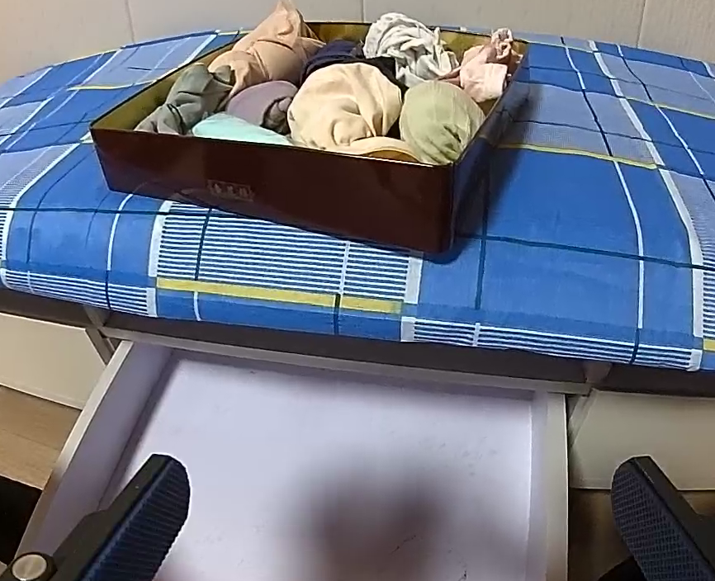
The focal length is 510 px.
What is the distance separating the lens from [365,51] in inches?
17.06

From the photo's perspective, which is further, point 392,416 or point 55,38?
point 55,38

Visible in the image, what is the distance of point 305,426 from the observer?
49.7cm

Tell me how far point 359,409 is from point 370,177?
1.011 feet

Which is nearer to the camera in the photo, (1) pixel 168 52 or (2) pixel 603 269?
(2) pixel 603 269

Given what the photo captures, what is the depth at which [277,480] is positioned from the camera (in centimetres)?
45.2

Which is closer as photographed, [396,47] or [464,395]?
[396,47]

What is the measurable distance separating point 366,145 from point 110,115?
209 millimetres

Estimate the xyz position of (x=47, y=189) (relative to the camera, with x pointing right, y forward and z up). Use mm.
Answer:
(-260, 364, 86)

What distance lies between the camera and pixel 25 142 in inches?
18.19

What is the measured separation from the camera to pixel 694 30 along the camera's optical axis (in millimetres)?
522

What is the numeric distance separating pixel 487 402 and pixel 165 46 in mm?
637

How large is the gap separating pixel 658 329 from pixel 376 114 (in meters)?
0.212

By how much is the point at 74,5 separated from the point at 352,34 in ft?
1.864

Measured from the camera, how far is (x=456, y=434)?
0.475 m

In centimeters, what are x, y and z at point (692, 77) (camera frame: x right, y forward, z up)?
(41.0, 49.6, 27.3)

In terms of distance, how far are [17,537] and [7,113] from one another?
0.549 metres

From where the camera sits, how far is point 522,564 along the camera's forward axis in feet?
1.219

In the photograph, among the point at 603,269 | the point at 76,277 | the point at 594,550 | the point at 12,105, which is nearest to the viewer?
the point at 603,269

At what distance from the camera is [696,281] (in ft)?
0.836

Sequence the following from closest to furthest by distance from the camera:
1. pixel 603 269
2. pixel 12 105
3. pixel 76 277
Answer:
pixel 603 269 < pixel 76 277 < pixel 12 105

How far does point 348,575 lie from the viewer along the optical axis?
1.250 ft

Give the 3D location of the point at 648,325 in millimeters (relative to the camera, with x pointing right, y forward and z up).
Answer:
(163, 254, -19)
